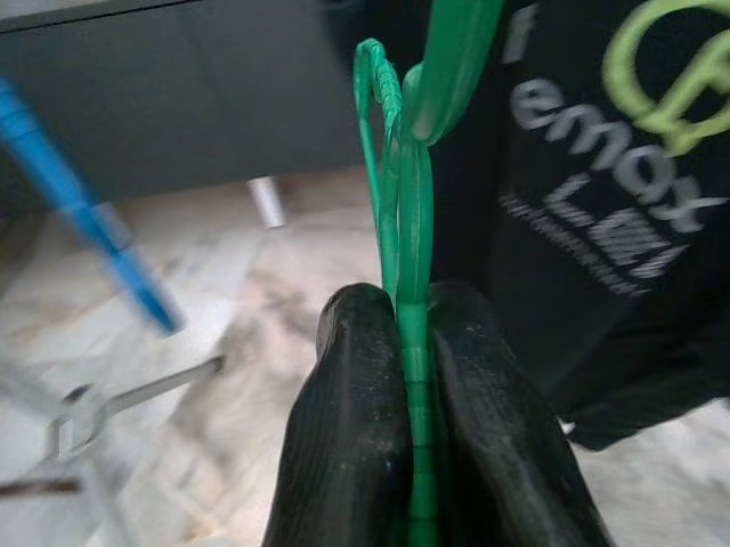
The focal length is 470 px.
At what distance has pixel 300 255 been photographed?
3.478ft

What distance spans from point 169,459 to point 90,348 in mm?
330

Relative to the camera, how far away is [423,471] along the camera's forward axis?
6.7cm

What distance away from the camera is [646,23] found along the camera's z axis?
8.08 inches

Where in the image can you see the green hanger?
(405,228)

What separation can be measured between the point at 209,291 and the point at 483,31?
40.80 inches

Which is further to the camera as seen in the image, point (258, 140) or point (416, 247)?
point (258, 140)

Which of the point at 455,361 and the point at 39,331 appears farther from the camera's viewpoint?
the point at 39,331

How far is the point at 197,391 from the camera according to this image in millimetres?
877

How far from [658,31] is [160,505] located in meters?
0.88

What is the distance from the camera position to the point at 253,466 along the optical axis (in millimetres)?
779

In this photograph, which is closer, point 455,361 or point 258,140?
point 455,361

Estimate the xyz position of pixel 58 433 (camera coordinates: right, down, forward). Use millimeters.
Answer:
(-329, 173, 485)

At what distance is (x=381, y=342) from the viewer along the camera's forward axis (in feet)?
0.23

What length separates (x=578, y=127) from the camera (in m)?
0.26

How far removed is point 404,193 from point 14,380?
1.708 ft

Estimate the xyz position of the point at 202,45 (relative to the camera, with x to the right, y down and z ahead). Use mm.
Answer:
(-254, -344, 698)

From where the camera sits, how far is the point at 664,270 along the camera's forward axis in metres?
0.28
